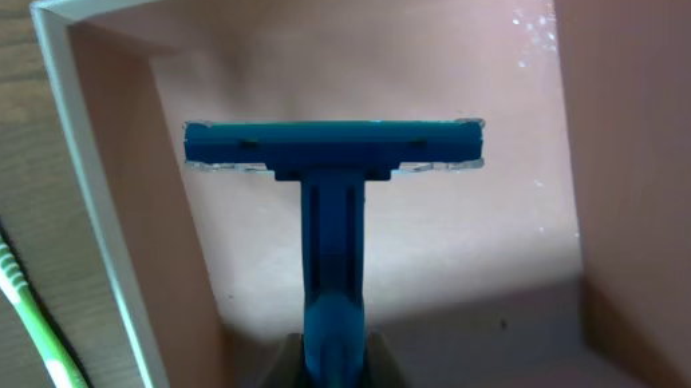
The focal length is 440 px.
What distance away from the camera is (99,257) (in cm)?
19.9

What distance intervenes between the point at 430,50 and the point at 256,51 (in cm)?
8.0

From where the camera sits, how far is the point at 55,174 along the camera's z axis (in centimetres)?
19.0

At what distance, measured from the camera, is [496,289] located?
22.9 centimetres

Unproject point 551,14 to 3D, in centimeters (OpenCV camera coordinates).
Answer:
(9.6, -8.4, 20.9)

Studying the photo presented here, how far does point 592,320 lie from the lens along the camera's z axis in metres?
0.230

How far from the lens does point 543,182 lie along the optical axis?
0.732 feet

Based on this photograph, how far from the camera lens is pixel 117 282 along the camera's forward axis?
0.388 ft

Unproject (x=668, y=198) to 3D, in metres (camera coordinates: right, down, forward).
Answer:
(0.117, 0.002, 0.162)

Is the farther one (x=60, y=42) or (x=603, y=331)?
(x=603, y=331)

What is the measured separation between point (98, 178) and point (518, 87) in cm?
18.6

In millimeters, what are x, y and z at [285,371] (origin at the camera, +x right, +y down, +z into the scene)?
(-10, 30, 73)

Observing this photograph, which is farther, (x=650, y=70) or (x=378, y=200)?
(x=378, y=200)

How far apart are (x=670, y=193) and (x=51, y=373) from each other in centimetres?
27.2

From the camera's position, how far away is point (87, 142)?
0.111 metres

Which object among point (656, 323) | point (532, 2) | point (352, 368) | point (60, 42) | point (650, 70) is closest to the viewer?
point (352, 368)

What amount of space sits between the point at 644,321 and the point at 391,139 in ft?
0.591

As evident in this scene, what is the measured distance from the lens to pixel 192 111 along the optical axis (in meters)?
0.194

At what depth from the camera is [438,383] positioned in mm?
233

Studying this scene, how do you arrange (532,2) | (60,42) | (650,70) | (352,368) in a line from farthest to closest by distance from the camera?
(532,2), (650,70), (60,42), (352,368)

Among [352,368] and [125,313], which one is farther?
[125,313]

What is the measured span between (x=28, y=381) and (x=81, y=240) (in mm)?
78
